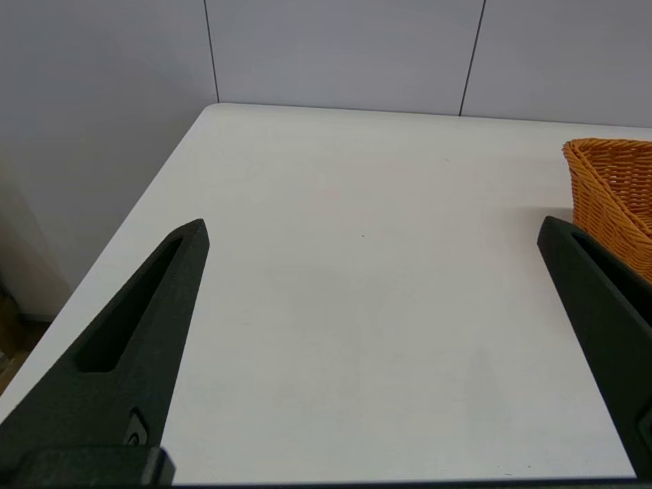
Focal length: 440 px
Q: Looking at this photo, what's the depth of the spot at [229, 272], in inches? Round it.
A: 16
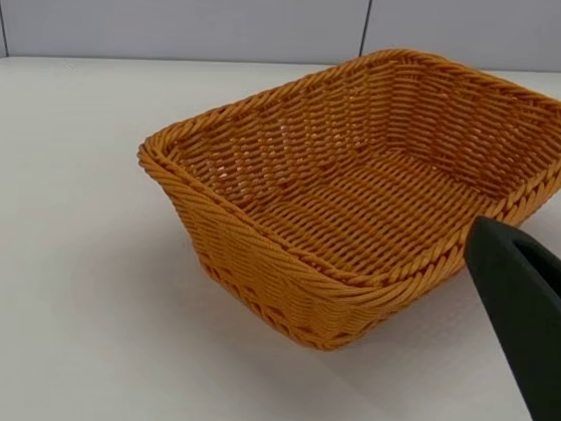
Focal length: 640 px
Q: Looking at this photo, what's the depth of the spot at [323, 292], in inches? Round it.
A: 13
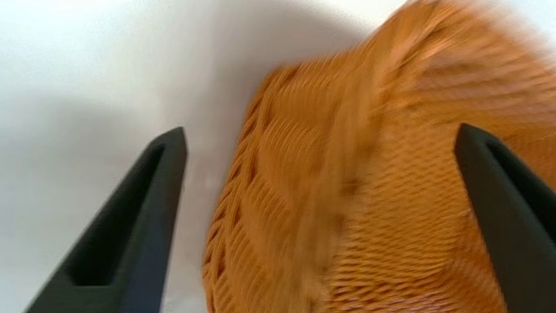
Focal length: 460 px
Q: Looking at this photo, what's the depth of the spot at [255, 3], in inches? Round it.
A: 7
